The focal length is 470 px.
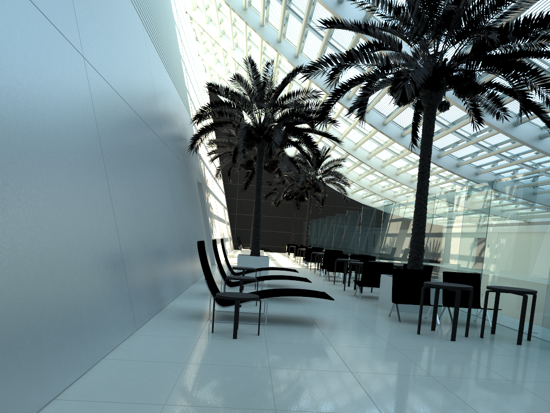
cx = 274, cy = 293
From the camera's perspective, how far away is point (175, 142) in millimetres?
12578

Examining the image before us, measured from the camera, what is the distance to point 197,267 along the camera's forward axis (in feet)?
42.5

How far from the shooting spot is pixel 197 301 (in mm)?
8732

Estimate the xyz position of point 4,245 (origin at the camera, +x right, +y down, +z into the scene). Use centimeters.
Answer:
(-177, -32, 306)

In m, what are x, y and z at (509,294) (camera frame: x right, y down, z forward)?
(4.11, 0.02, 8.19)

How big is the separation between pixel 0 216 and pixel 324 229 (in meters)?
26.4

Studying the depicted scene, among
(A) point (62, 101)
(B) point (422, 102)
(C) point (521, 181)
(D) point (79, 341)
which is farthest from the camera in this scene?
(B) point (422, 102)

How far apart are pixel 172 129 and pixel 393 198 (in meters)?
23.8

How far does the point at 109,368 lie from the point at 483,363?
4.10m

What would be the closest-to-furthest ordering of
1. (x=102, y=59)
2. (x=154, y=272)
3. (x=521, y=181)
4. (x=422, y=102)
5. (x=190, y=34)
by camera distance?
(x=102, y=59), (x=154, y=272), (x=521, y=181), (x=422, y=102), (x=190, y=34)

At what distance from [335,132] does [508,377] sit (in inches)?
938

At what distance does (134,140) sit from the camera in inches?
295

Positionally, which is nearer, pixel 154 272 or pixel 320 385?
pixel 320 385

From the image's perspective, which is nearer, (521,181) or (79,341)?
(79,341)

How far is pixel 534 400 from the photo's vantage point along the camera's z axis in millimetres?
4185

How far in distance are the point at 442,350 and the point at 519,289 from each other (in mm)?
1868

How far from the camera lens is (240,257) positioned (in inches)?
576

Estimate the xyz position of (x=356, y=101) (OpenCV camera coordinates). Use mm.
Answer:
(1926, -4518, 11009)

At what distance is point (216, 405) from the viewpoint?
3.52 m

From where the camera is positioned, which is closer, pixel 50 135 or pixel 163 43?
pixel 50 135

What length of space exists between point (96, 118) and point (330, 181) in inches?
926

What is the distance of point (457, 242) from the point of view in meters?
10.4

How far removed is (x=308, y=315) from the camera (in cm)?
795
